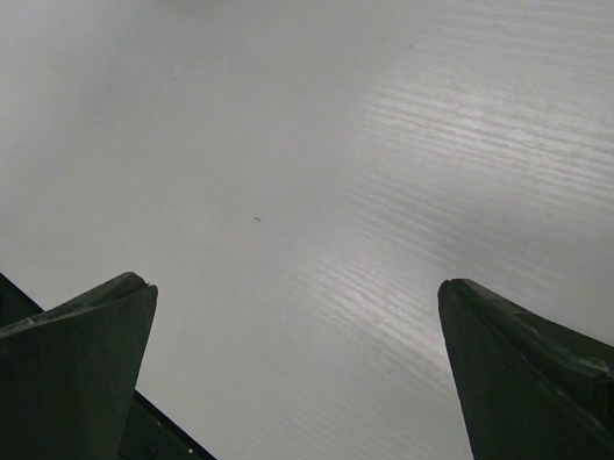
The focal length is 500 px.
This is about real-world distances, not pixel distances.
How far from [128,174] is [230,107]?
99mm

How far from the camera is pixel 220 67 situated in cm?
31.3

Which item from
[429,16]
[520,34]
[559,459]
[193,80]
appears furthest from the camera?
[193,80]

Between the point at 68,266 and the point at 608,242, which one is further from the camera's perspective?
the point at 68,266

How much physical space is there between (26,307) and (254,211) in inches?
9.62

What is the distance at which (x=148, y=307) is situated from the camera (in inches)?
5.76

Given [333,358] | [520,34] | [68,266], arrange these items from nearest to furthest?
[520,34], [333,358], [68,266]

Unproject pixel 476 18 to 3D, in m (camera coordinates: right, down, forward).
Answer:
(0.079, -0.100, 0.233)

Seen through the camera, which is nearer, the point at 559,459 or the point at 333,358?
the point at 559,459

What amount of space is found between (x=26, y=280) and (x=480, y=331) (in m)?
0.407

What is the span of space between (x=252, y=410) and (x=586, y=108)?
230 mm

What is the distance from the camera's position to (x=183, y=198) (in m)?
0.325

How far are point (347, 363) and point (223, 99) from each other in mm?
174

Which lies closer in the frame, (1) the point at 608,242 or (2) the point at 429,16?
(1) the point at 608,242

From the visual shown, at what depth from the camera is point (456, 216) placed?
0.235 metres

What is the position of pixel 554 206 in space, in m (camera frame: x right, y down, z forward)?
(0.105, -0.010, 0.214)

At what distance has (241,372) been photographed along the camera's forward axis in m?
0.296

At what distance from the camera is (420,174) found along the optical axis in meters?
0.244

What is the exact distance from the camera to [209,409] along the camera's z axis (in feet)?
1.011

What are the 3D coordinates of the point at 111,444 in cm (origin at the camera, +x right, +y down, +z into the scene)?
(-4.7, 5.1, 11.9)

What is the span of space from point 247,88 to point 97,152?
0.144 meters

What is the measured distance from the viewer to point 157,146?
1.115ft

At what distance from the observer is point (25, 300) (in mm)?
415
